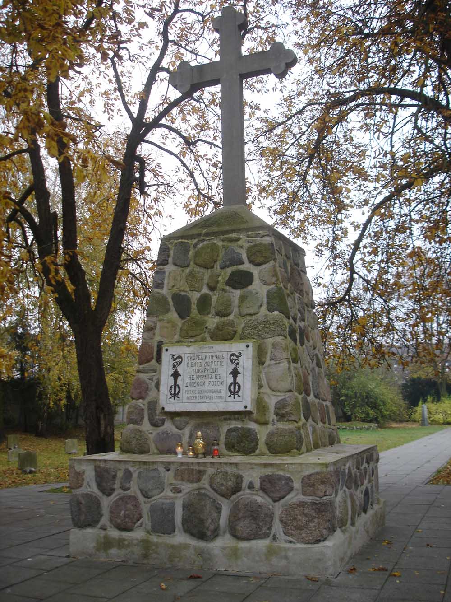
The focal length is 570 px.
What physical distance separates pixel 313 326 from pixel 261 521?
227 centimetres

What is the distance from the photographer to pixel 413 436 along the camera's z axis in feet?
72.5

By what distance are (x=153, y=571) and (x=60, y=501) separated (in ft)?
13.9

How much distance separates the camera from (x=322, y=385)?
579 centimetres

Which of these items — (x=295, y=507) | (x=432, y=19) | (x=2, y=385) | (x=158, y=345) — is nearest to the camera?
(x=295, y=507)

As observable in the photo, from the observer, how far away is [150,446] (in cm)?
505

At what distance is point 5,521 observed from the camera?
6.63 metres

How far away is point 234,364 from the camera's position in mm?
4824

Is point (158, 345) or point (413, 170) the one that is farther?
point (413, 170)

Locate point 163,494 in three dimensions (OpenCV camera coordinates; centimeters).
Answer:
(-50, 157, 465)

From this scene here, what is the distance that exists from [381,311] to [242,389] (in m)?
5.21

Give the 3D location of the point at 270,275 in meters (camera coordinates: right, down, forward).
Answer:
(0.39, -0.22, 4.96)

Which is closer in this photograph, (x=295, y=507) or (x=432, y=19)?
(x=295, y=507)

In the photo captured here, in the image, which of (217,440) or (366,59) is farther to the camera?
(366,59)

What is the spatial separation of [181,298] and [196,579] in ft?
7.70

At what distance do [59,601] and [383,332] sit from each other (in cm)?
680

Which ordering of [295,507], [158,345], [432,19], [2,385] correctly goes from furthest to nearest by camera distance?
[2,385] → [432,19] → [158,345] → [295,507]

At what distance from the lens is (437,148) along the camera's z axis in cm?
717

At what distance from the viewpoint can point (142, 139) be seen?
966 centimetres

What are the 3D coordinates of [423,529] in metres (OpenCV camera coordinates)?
(1.99, 2.30, 5.78)

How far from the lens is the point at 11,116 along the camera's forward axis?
23.0 feet

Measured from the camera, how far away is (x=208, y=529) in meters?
4.43

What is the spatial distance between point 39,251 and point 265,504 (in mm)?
5898
